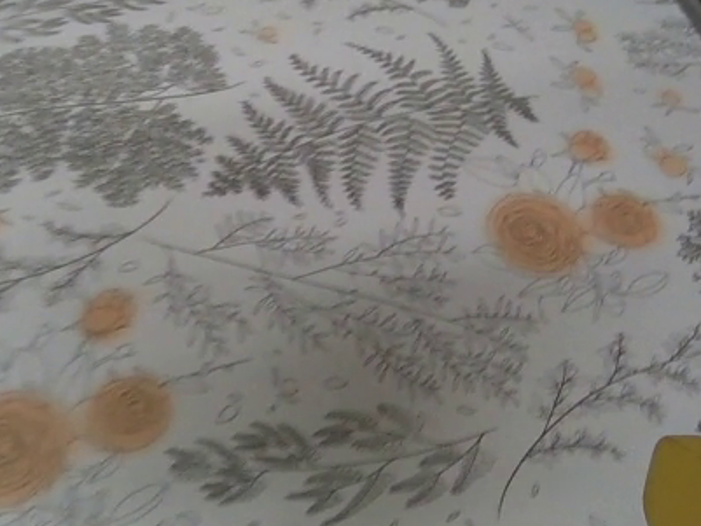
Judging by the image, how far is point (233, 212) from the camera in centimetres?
28.0

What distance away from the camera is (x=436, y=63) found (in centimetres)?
33.2

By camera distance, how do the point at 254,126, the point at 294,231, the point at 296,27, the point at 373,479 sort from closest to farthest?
the point at 373,479
the point at 294,231
the point at 254,126
the point at 296,27

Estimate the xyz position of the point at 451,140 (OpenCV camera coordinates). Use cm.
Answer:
(4.6, -5.6, 31.1)

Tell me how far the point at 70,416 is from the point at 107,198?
0.297 ft

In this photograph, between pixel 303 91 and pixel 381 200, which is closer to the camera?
pixel 381 200

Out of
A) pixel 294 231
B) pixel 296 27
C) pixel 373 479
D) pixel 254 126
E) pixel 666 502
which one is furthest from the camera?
pixel 296 27

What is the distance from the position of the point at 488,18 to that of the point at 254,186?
0.16 meters

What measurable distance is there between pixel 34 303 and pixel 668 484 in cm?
22.5

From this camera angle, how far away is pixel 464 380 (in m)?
0.26

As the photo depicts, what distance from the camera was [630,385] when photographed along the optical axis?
26.3 centimetres

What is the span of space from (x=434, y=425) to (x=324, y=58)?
180 mm

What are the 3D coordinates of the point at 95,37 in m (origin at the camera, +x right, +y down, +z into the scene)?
(-0.124, -0.110, 0.317)

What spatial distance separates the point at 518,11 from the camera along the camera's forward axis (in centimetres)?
35.7

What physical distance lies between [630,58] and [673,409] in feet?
0.59

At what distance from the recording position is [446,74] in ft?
1.08

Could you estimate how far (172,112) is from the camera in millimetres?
300

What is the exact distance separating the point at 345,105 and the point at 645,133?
0.14m

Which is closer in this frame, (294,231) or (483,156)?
(294,231)

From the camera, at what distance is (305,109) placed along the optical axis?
310mm

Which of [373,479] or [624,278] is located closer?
[373,479]

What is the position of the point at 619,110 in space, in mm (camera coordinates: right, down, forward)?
(128, -73, 331)

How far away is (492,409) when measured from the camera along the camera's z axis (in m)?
0.25
